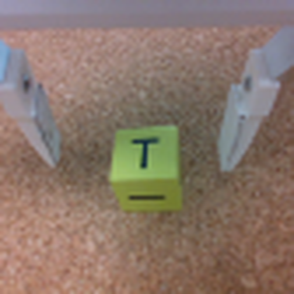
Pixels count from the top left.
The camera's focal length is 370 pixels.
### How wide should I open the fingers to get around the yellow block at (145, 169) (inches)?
Roughly 1.4 in.

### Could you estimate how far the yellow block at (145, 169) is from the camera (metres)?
Estimated at 0.188 m.

